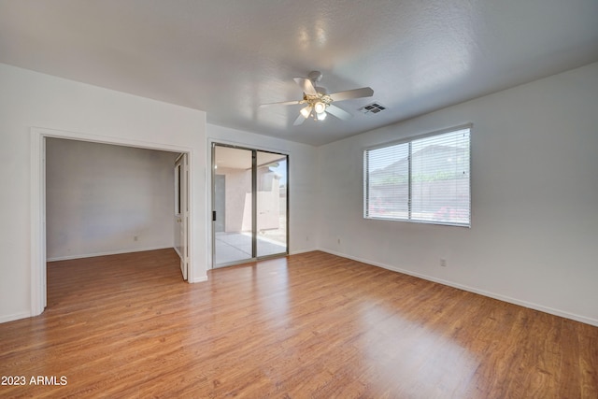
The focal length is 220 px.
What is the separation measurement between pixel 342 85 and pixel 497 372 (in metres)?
3.08

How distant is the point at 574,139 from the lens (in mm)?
2406

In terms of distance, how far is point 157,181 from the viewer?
580 centimetres

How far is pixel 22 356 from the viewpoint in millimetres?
1820

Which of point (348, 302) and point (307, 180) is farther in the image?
point (307, 180)

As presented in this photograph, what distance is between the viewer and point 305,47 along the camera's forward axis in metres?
1.99

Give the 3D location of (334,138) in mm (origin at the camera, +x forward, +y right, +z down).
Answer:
(5039, 803, -1392)

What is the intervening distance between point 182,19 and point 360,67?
1662 millimetres

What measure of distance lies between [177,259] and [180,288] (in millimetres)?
1821

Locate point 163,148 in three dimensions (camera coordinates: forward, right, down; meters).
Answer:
(3.23, -2.00, -0.76)

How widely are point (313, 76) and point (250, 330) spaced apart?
2.76 m

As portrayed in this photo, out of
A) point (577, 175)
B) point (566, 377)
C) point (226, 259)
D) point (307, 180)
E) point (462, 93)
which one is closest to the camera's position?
point (566, 377)

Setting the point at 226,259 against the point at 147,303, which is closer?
the point at 147,303

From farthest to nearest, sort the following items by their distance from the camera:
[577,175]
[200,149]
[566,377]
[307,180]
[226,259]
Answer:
[307,180] > [226,259] > [200,149] > [577,175] > [566,377]

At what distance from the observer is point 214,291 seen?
3178 mm

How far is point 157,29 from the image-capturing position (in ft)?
5.90

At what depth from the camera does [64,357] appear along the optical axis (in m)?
1.83

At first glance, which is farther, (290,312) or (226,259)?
(226,259)

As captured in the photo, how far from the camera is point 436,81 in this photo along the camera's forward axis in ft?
8.56

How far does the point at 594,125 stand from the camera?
90.4 inches

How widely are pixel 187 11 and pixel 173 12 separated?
0.35ft

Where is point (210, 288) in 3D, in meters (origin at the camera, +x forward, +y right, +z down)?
(3.27, -1.31, 1.32)

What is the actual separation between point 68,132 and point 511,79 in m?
5.25
